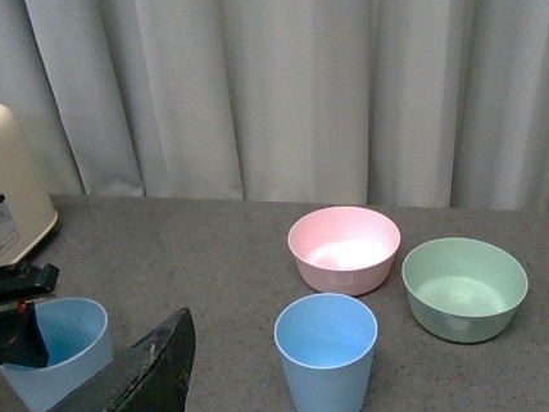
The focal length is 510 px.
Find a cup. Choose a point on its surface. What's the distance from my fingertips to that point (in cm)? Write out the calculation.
Where the fingertips would meet: at (392, 322), depth ~ 10.0 cm
Cup: at (323, 330), depth ~ 42.6 cm
Ahead = object depth - fingertip depth = 42.6 - 10.0 = 32.6 cm
Right of the fingertips ~ -3.1 cm
Down from the fingertips ~ 8.0 cm
Distance = sqrt(ahead**2 + right**2 + down**2) = sqrt(32.6**2 + (-3.1)**2 + 8.0**2) = 33.7 cm
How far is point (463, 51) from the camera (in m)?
0.605
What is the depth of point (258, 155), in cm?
68.7
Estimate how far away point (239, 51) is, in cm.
61.0
